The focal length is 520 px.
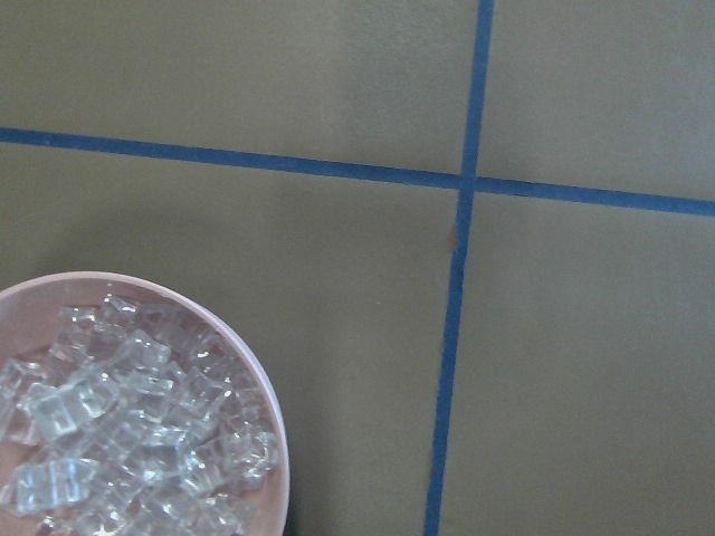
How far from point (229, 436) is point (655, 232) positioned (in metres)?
0.303

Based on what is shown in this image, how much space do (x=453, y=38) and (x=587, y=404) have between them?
26.3 cm

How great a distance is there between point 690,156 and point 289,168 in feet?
0.887

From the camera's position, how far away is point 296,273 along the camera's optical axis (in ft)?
1.158

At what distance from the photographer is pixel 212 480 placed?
298mm

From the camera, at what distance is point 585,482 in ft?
1.133

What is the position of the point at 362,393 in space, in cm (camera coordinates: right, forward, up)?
(0.2, 35.1, -8.7)

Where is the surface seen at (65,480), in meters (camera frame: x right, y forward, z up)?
(-0.172, 0.302, -0.126)

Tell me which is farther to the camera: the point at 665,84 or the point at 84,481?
the point at 665,84

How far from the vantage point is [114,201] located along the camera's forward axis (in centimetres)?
35.7

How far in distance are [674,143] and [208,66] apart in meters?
0.321

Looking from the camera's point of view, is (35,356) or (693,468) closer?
(35,356)

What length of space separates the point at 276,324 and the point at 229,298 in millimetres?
37

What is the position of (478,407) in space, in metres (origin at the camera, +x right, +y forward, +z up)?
(0.081, 0.348, -0.095)

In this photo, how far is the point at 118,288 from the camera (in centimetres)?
27.8

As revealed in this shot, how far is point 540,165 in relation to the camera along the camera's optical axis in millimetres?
348

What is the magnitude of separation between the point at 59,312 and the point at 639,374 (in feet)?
1.208

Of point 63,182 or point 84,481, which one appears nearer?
point 84,481

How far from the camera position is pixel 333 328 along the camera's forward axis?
352mm

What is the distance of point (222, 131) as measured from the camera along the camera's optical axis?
35.6cm

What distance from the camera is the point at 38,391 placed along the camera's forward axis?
0.304 metres
